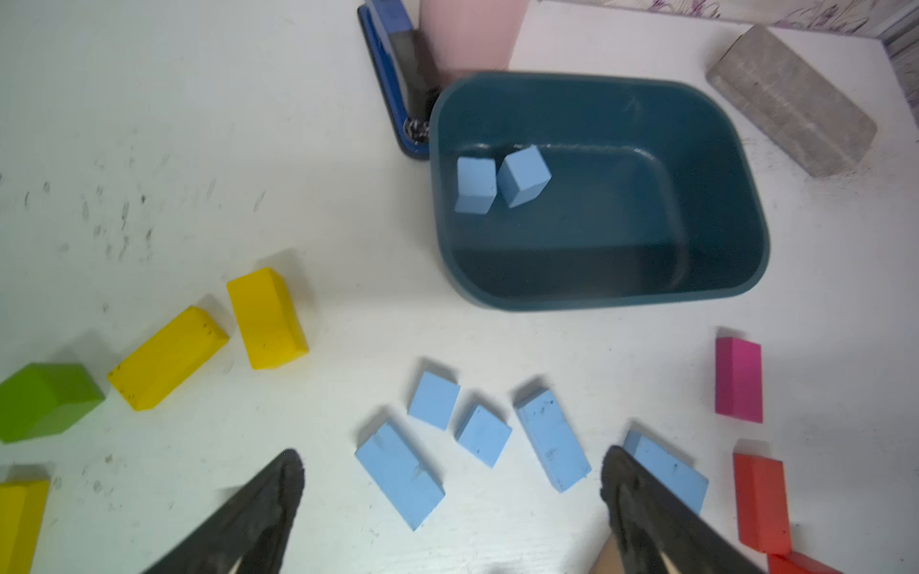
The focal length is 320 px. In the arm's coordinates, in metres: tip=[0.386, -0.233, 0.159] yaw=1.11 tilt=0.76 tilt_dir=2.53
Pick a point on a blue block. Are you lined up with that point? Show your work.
Blue block: at (403, 477)
Where the gripper would land, going straight down: (428, 416)
Offset right in the image ≈ -0.015 m
Offset up in the image ≈ -0.034 m
Image right, in the arm's axes = (cos(yaw), sin(yaw)) = (cos(1.11), sin(1.11)) = (0.445, 0.896)
Image up, in the arm's axes = (-sin(yaw), cos(yaw)) = (-0.896, 0.445)
Move = offset right × image right + offset up × image up = -0.015 × (0.445, 0.896) + (-0.034) × (-0.896, 0.445) = (0.024, -0.029) m
Goal = tip + move = (0.386, -0.233) + (0.024, -0.029) = (0.410, -0.262) m
Distance to move = √(0.024² + (-0.029)²) = 0.038 m
Lined up (within 0.02 m)? 0.038 ≥ 0.02, so no
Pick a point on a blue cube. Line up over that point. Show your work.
Blue cube: at (483, 433)
Where the gripper would land, going straight down: (428, 416)
Offset right in the image ≈ 0.039 m
Offset up in the image ≈ -0.011 m
Image right, in the arm's axes = (cos(yaw), sin(yaw)) = (cos(1.11), sin(1.11)) = (0.445, 0.896)
Image up, in the arm's axes = (-sin(yaw), cos(yaw)) = (-0.896, 0.445)
Move = offset right × image right + offset up × image up = 0.039 × (0.445, 0.896) + (-0.011) × (-0.896, 0.445) = (0.027, 0.030) m
Goal = tip + move = (0.386, -0.233) + (0.027, 0.030) = (0.413, -0.203) m
Distance to move = √(0.027² + 0.030²) = 0.040 m
Lined up to begin with (within 0.02 m)? 0.040 ≥ 0.02, so no
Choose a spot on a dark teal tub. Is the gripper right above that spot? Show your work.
Dark teal tub: at (643, 226)
Where the gripper would land, going straight down: (428, 416)
Offset right in the image ≈ 0.195 m
Offset up in the image ≈ 0.148 m
Image right, in the arm's axes = (cos(yaw), sin(yaw)) = (cos(1.11), sin(1.11)) = (0.445, 0.896)
Image up, in the arm's axes = (-sin(yaw), cos(yaw)) = (-0.896, 0.445)
Move = offset right × image right + offset up × image up = 0.195 × (0.445, 0.896) + 0.148 × (-0.896, 0.445) = (-0.046, 0.241) m
Goal = tip + move = (0.386, -0.233) + (-0.046, 0.241) = (0.340, 0.008) m
Distance to move = √((-0.046)² + 0.241²) = 0.245 m
Lined up (within 0.02 m)? 0.245 ≥ 0.02, so no
